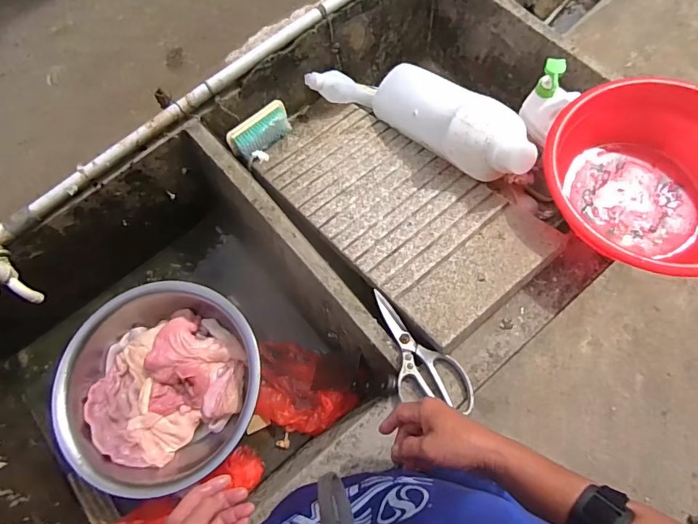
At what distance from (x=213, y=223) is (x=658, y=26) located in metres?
1.683

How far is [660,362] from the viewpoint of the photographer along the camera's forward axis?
124.4 cm

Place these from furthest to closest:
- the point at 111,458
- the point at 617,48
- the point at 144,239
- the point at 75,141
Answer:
the point at 617,48, the point at 75,141, the point at 144,239, the point at 111,458

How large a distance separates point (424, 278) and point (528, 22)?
1.745 ft

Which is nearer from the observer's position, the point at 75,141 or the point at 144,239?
the point at 144,239

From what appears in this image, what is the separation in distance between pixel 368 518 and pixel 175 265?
73.8cm

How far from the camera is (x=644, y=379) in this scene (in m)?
1.229

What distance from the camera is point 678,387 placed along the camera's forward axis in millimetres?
1218

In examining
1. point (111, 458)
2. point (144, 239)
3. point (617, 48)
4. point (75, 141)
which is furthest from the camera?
point (617, 48)

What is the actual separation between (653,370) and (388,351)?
99.4cm

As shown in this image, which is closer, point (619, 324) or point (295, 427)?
point (295, 427)

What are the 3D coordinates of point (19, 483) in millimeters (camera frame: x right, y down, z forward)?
(-526, 353, 725)

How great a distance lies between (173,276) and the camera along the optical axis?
93.2 cm

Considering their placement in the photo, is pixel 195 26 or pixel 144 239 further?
pixel 195 26

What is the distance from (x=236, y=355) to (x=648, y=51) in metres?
1.692

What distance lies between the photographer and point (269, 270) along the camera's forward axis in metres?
0.840

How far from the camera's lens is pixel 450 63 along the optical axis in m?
1.018

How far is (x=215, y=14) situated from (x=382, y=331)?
1.198 metres

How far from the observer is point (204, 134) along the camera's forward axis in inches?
30.47

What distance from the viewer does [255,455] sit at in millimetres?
787

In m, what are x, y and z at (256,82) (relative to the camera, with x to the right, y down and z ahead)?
(-0.167, -0.324, 0.821)

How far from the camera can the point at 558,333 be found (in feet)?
4.263

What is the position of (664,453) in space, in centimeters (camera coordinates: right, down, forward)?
(81.5, 49.6, 117.4)
